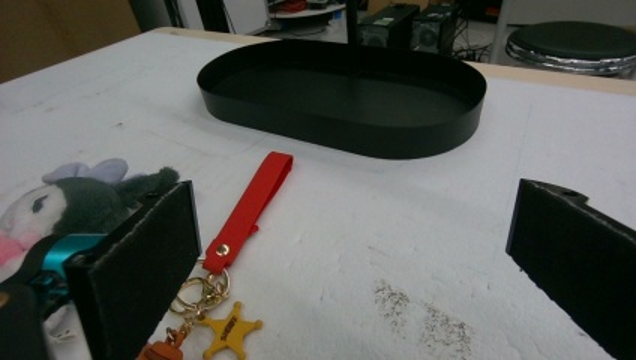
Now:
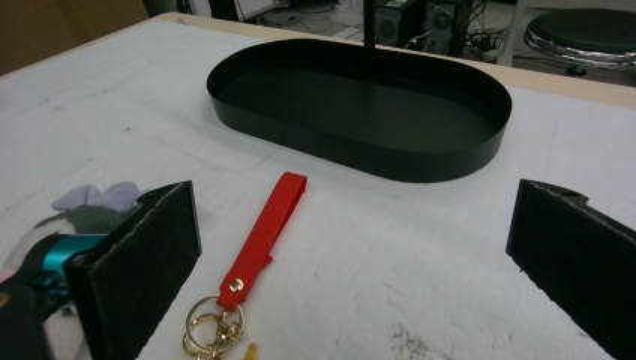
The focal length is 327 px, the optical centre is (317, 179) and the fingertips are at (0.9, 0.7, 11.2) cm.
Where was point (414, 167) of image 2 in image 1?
[396, 144]
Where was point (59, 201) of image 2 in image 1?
[49, 175]
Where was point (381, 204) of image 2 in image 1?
[365, 179]
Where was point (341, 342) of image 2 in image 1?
[325, 298]
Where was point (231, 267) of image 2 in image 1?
[218, 234]
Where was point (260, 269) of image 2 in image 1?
[246, 237]
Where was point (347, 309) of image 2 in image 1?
[331, 270]
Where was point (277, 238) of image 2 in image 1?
[263, 210]
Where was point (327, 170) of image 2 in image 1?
[313, 152]
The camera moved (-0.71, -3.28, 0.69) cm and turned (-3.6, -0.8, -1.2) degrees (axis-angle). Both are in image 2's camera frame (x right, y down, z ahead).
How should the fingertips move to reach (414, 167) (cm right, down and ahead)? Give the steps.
In image 1: (396, 144)
Lens distortion: small
Without the rotation = (396, 144) rotated by (3.6, 0.8, 1.2) degrees = (402, 125)
Shift in y = 125 - 167 = -42 px
Pixels from centre = 125 - 179 = -54 px
Depth = (focal length * move down - pixels from centre * move ahead) / shift = (327 * (-3.28) - (-54) * 0.69) / (-42) = (-1072.56 - (-37.26)) / (-42) = -1035.3 / (-42) = 24.6 cm
Right of the camera = (x - centre x) * depth / focal length = (414 - 317) * 24.6 / 327 = 7.3 cm
Down from the camera = (y - centre y) * depth / focal length = (167 - 179) * 24.6 / 327 = -0.9 cm
From the fingertips = (right, down, depth) - fingertips = (7.3, -0.9, 24.6) - (0.9, 0.7, 11.2) = (6.4, -1.6, 13.4) cm
Would the fingertips close on that exact spot? no
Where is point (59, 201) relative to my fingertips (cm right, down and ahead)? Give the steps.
In image 1: (49, 175)
Lens distortion: small
Without the rotation = (49, 175) rotated by (3.6, 0.8, 1.2) degrees = (56, 149)
Shift in y = 149 - 201 = -52 px
Pixels from centre = 149 - 179 = -30 px
Depth = (focal length * move down - pixels from centre * move ahead) / shift = (327 * (-3.28) - (-30) * 0.69) / (-52) = (-1072.56 - (-20.7)) / (-52) = -1051.86 / (-52) = 20.2 cm
Right of the camera ≈ -16.1 cm
Down from the camera ≈ 1.4 cm
From the fingertips = (right, down, depth) - fingertips = (-16.1, 1.4, 20.2) - (0.9, 0.7, 11.2) = (-17.0, 0.7, 9.0) cm
Would the fingertips close on that exact spot? no
